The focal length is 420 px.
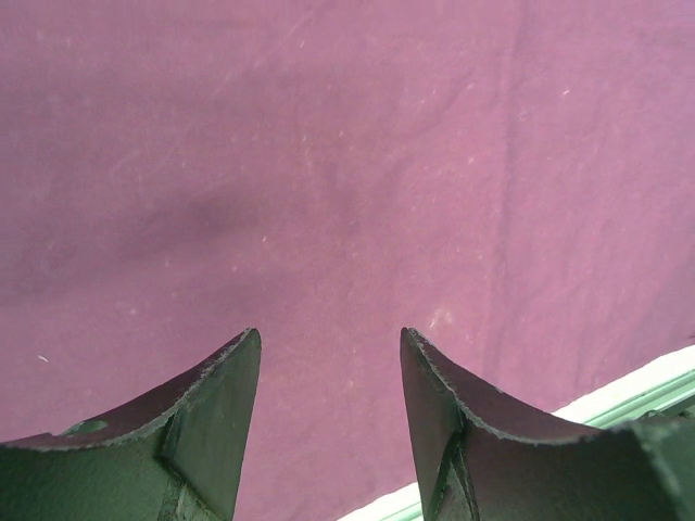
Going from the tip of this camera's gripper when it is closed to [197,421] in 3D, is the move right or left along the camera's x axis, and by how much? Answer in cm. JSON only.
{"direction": "left", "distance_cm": 2.3}

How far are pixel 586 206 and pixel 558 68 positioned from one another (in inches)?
4.07

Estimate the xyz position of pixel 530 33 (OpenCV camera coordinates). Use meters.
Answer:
(0.096, -0.127, 0.229)

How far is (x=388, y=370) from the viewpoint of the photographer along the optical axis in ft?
0.899

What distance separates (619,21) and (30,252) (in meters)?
0.334

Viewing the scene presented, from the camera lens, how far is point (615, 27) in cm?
25.4

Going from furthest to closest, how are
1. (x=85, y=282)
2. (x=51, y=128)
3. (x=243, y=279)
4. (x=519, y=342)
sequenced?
(x=519, y=342), (x=243, y=279), (x=85, y=282), (x=51, y=128)

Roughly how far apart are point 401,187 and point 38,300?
17.5 centimetres

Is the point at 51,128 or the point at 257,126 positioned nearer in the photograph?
the point at 51,128

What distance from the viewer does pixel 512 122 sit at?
0.806 feet

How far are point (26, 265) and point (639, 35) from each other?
0.357 meters

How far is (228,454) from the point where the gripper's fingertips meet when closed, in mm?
55

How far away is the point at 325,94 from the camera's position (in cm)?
19.4

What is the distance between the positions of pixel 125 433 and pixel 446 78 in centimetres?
21.2

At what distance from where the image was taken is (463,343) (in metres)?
0.296

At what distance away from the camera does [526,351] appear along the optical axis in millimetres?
332

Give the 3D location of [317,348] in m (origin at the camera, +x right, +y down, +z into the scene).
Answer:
(-0.021, 0.049, 0.243)

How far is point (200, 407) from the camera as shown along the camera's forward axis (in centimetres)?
8.5

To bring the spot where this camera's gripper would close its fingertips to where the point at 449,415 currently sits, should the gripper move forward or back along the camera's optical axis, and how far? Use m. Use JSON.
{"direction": "back", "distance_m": 0.068}

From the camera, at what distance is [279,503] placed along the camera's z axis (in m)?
0.274

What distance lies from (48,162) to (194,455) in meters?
0.136

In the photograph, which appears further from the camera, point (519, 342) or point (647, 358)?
point (647, 358)

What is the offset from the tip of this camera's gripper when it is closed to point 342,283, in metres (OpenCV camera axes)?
(0.002, -0.013, 0.087)

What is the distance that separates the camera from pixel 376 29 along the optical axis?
19.4cm

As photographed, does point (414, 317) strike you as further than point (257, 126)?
Yes

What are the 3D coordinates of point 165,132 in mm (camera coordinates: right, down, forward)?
(-77, -53, 171)

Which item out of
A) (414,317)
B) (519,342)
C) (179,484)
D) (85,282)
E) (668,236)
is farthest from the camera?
(668,236)
